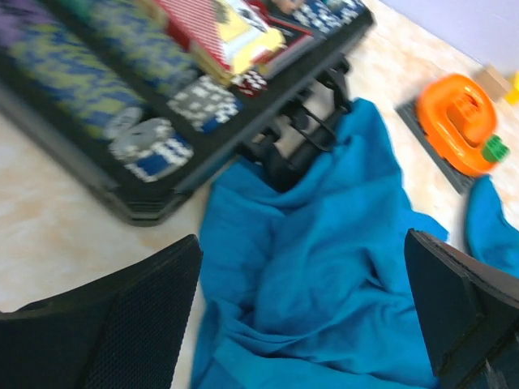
Is the gap between the fingertips and the fabric at <311, 326> smaller than 30 centimetres? Answer: Yes.
